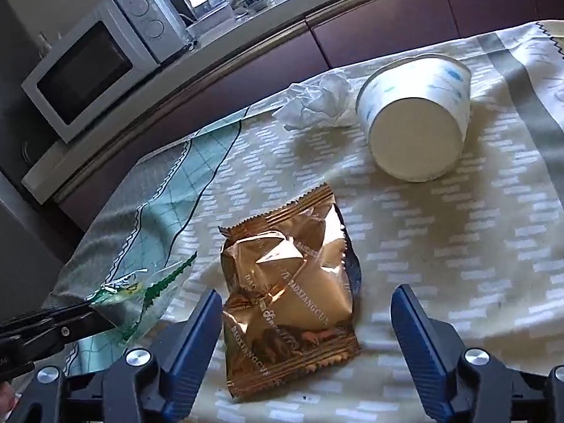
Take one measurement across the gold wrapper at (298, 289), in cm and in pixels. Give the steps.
Real size ~ 5.8 cm
Endpoints: (229, 295), (350, 285)
Size in the image = sqrt((350 - 229)**2 + (295 - 285)**2) = 121 px
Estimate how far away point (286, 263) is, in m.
0.155
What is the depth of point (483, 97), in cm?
19.3
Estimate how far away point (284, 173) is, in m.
0.255
